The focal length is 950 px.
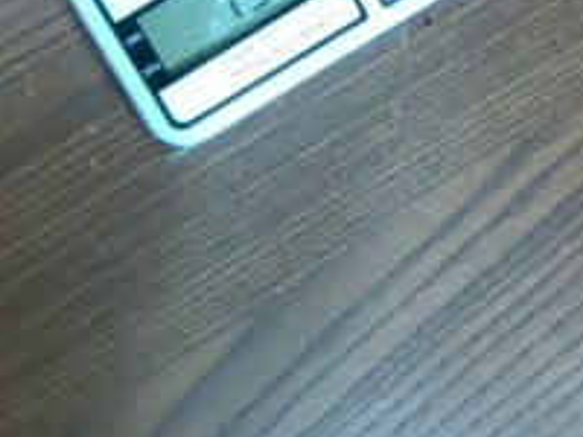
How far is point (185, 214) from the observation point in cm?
30.7

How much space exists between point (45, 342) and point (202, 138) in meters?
0.086

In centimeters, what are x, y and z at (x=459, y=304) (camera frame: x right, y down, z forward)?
(5.5, 2.8, 33.0)

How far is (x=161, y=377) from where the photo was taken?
1.039 ft

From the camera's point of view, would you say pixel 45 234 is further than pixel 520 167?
No

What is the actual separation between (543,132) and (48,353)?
0.179m

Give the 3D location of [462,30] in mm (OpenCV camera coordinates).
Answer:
(54, -61, 311)

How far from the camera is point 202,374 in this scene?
31.9cm

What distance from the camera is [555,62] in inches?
12.56

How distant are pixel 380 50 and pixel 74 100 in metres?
0.100

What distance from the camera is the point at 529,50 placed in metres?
0.317

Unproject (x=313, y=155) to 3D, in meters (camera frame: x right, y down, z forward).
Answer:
(0.006, -0.021, 0.311)

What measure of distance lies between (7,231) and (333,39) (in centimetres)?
12.0

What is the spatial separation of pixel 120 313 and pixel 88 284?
0.57 inches

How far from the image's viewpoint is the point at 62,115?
294 millimetres

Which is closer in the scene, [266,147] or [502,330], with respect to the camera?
[266,147]

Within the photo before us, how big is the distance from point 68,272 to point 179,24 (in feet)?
0.291

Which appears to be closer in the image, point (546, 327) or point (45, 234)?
point (45, 234)

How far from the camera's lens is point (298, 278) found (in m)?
0.318

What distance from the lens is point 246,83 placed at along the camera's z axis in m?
0.287

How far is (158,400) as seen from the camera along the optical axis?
1.043 ft
